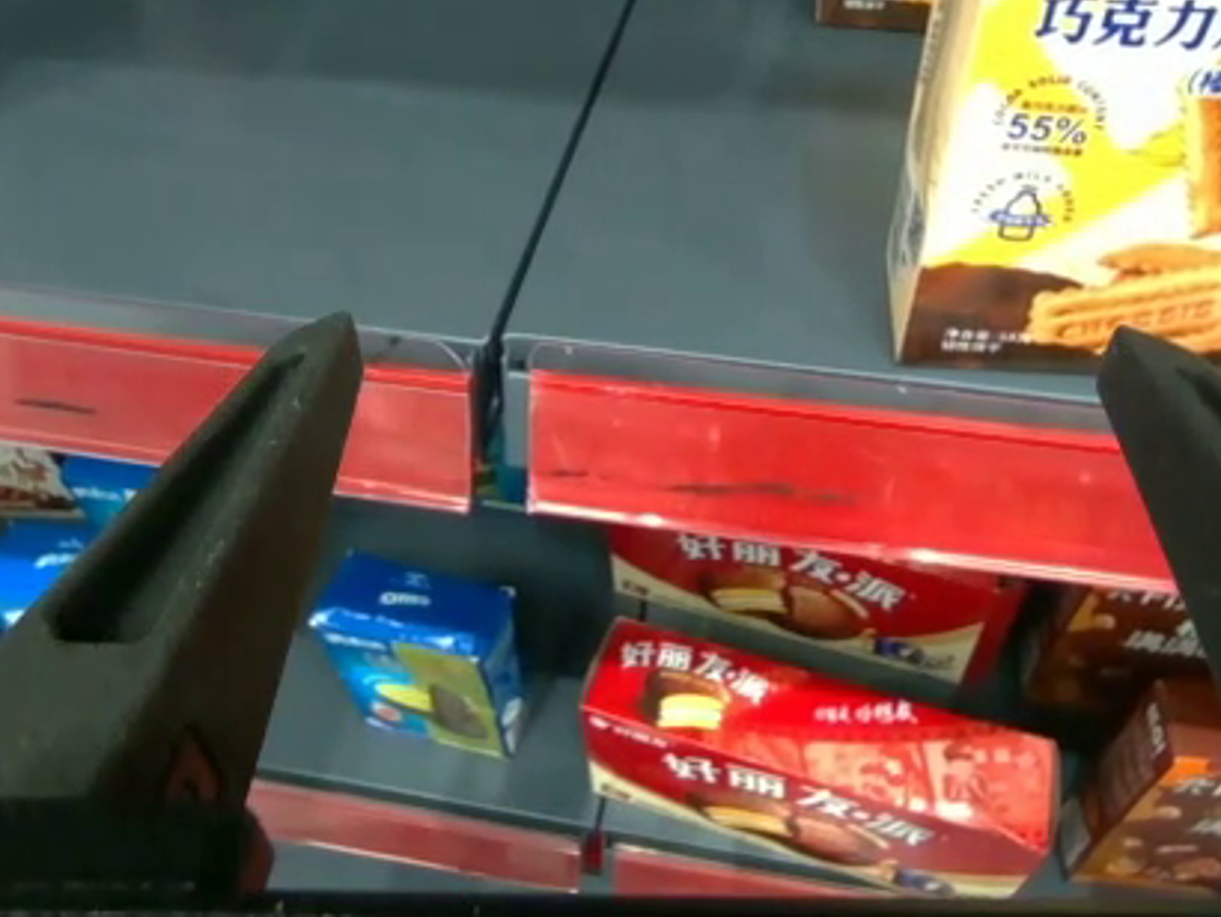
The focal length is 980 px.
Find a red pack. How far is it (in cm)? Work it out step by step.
Position in the image: (823, 739)
Edges: (584, 702), (1051, 833)
Size in the image = √((1051 - 584)² + (833 - 702)²) = 485 px
Actual size ≈ 24.3 cm
Depth = focal length × actual size / size in the image = 980 × 24.3 / 485 = 49.1 cm
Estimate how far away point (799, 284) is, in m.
0.280
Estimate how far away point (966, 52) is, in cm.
19.2
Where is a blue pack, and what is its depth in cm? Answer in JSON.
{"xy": [421, 662], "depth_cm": 54.7}
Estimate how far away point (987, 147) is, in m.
0.206
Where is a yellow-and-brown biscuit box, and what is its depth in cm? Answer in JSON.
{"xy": [1213, 114], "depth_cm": 19.5}
